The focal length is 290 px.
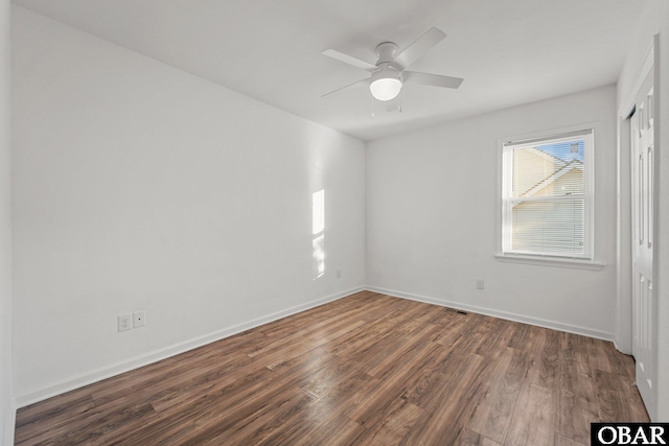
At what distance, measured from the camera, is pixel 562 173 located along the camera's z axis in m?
3.20

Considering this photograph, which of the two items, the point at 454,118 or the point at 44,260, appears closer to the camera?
the point at 44,260

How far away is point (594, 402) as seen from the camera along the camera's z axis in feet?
6.08

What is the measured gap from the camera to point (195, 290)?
2.70 metres

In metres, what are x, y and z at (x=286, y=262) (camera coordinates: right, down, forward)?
(-0.59, 0.50, 3.58)

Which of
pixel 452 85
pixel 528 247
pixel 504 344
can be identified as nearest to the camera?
pixel 452 85

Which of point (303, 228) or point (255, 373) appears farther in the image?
point (303, 228)

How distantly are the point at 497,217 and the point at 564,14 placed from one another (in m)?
2.19

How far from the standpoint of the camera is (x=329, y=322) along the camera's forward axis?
3.33 m

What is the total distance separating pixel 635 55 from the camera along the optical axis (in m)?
2.03

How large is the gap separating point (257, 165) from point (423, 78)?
6.30 ft

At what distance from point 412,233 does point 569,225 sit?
1838 millimetres

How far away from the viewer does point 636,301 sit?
223 centimetres

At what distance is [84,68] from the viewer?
81.7 inches

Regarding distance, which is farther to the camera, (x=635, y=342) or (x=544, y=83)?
(x=544, y=83)

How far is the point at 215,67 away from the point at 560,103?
3.58m

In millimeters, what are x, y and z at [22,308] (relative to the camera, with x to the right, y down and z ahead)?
(-2008, 552, 1842)

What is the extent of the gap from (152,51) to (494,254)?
4.10 m

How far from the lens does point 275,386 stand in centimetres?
205

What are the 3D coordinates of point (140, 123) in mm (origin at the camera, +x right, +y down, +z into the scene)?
(-1592, -815, 2350)

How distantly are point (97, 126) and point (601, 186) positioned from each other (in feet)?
14.9

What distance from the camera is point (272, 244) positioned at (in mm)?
3402

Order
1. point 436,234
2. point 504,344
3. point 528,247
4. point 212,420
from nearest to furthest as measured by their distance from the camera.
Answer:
point 212,420, point 504,344, point 528,247, point 436,234
